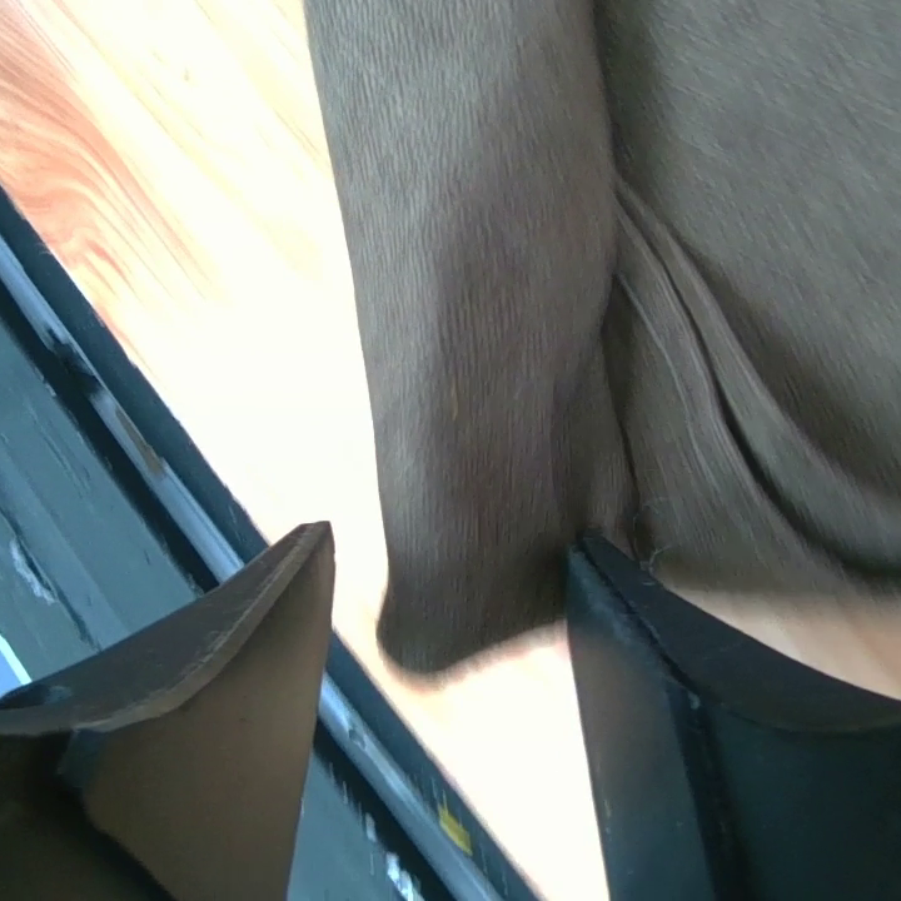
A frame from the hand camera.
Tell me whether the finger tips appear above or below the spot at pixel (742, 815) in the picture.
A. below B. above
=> B
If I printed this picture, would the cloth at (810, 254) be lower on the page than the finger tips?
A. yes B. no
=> B
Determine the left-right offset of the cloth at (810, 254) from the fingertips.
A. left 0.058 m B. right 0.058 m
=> B
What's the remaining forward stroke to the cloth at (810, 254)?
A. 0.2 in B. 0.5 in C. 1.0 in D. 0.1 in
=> C
